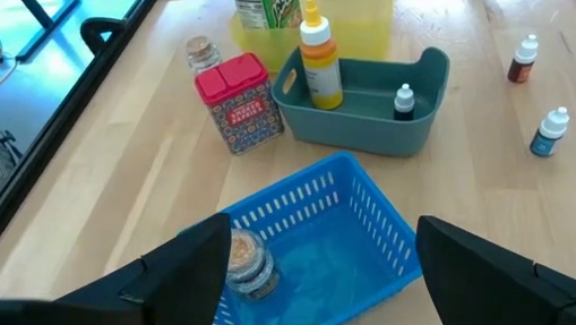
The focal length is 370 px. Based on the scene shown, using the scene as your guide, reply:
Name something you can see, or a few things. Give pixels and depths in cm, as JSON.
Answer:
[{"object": "small jar", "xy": [246, 265], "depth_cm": 25.1}, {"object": "blue basket", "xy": [312, 241], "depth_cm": 30.9}, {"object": "teal tray", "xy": [369, 94], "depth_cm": 40.1}, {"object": "red tin", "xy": [240, 102], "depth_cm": 34.6}, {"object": "yellow squeeze bottle", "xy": [317, 56], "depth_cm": 34.8}, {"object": "tiny bottle", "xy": [404, 102], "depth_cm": 34.0}]

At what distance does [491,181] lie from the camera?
31.3 centimetres

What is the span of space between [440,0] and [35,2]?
9.690ft

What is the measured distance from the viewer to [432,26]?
1.506ft

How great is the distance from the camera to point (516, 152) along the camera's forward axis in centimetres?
32.6

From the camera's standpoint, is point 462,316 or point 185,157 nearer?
point 462,316

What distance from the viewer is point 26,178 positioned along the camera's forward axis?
423 mm

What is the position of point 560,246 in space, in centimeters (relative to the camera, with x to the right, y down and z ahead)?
(20.4, 6.2, 26.9)

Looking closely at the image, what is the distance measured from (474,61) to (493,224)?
204 mm

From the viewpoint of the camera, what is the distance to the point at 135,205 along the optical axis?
377 millimetres

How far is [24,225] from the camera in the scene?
1.279ft

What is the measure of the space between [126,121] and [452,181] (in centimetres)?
38.5

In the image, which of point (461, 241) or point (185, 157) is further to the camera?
point (185, 157)

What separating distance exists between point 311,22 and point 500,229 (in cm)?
23.7

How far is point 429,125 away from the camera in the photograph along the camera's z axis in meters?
0.308

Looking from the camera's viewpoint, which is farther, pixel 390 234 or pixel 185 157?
pixel 185 157

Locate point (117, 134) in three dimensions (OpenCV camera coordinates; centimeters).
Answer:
(-21.2, -3.5, 45.3)

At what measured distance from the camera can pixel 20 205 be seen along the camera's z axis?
410 millimetres
